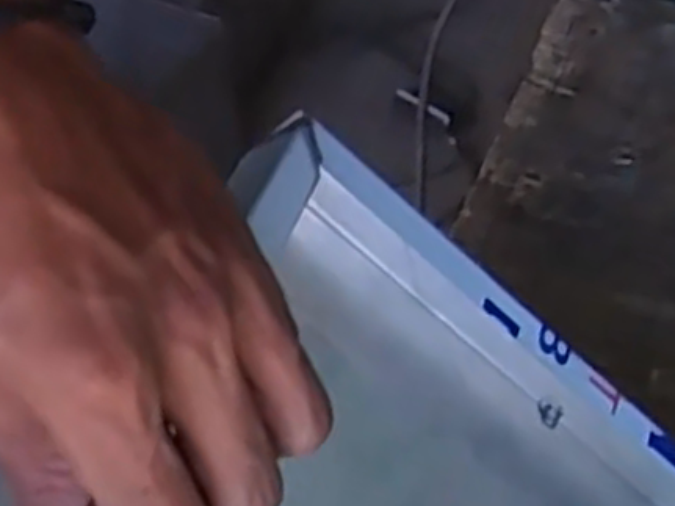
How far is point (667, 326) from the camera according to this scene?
626 mm

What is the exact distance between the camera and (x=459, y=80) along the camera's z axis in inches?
85.08

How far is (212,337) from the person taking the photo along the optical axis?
0.798 feet

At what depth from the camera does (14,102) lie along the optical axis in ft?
0.774

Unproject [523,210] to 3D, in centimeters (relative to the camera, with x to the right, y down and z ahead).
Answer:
(11.9, -2.7, 69.1)

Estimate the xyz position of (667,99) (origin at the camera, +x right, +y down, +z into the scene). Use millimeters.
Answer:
(237, -110, 772)

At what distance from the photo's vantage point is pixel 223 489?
0.826 feet

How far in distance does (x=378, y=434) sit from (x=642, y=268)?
308mm

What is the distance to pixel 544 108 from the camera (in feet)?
2.517

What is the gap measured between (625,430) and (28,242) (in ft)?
0.939

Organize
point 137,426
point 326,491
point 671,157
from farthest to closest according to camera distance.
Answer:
point 671,157
point 326,491
point 137,426

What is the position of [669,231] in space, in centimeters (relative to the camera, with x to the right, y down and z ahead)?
(20.7, -1.4, 67.3)

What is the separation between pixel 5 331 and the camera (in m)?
0.221

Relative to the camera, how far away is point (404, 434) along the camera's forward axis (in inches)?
16.13

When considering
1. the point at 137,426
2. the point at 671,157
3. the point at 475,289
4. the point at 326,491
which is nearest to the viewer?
the point at 137,426

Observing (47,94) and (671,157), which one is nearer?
(47,94)

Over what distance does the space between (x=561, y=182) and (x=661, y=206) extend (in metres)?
0.066

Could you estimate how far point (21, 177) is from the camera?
0.230m

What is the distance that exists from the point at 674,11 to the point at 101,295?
2.346 ft

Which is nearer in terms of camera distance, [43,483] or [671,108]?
[43,483]

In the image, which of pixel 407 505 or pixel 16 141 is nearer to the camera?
pixel 16 141

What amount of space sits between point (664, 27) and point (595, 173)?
185mm
